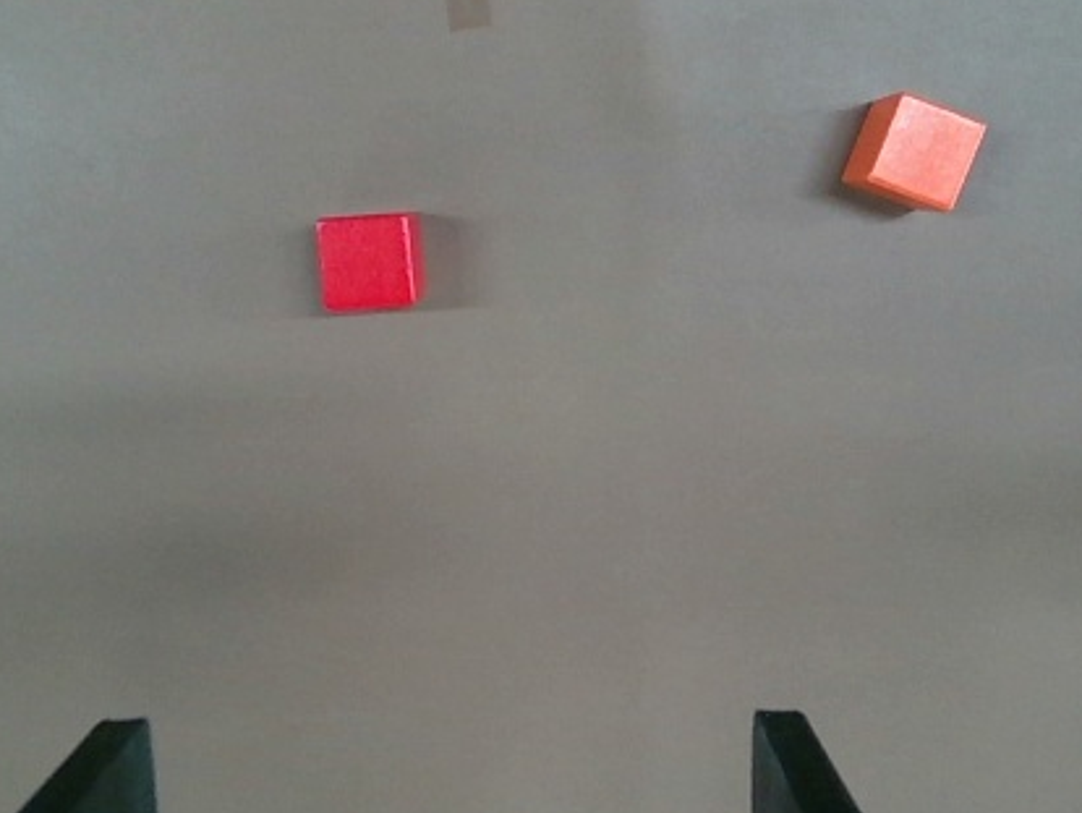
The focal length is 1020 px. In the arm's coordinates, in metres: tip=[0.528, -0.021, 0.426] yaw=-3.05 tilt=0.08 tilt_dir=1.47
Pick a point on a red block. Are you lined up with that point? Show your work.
Red block: pixel (367, 249)
Where the gripper would land: (516, 334)
Error right in the picture ≈ -0.077 m
Error up in the picture ≈ 0.054 m
Picture right, in the arm's axes = (cos(yaw), sin(yaw)) = (cos(-3.05), sin(-3.05)) = (-0.996, -0.091)
Picture up, in the arm's axes = (-sin(yaw), cos(yaw)) = (0.091, -0.996)
Move = error right × picture right + error up × picture up = -0.077 × (-0.996, -0.091) + 0.054 × (0.091, -0.996) = (0.082, -0.047) m
Goal = tip + move = (0.528, -0.021) + (0.082, -0.047) = (0.610, -0.068) m
Length of the move = √(0.082² + (-0.047)²) = 0.095 m
Lined up (within 0.02 m)? 0.095 ≥ 0.02, so no
